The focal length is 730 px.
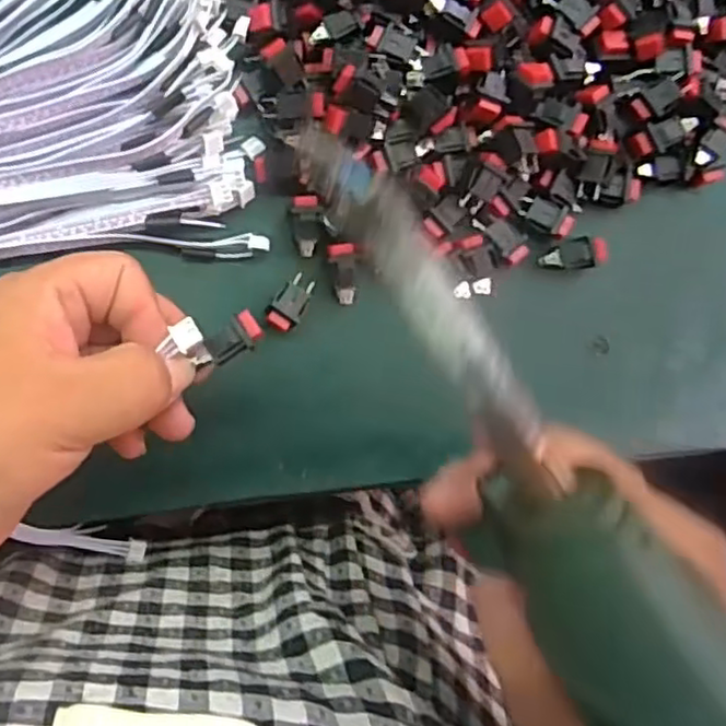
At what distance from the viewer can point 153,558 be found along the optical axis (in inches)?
12.95

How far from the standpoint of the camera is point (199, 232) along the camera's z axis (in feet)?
0.98

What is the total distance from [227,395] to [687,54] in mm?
245

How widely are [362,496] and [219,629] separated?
0.341ft

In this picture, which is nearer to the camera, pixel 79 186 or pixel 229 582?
pixel 79 186

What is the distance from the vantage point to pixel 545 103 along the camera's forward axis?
318 millimetres

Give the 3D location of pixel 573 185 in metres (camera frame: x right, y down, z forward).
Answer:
(0.089, -0.079, 0.331)

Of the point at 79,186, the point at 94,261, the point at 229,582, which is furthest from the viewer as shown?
the point at 229,582

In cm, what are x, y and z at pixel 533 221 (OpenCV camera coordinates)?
(7.1, -6.3, 32.9)

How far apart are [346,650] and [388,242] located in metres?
0.15

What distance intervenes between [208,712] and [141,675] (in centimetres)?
2.7

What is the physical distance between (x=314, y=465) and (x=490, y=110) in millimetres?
164

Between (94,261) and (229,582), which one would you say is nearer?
(94,261)

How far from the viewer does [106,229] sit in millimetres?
278

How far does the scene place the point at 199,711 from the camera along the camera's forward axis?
218 millimetres

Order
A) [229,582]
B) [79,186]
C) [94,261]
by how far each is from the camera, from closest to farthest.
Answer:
[94,261]
[79,186]
[229,582]

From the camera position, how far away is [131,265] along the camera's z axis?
0.23 metres

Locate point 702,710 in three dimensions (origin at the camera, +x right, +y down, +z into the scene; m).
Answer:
(0.070, 0.073, 0.190)

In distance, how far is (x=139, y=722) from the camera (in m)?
0.21

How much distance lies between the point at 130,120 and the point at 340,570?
213 millimetres

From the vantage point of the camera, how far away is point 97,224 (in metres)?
0.28

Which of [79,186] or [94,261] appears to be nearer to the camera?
[94,261]

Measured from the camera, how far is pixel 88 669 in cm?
22.8
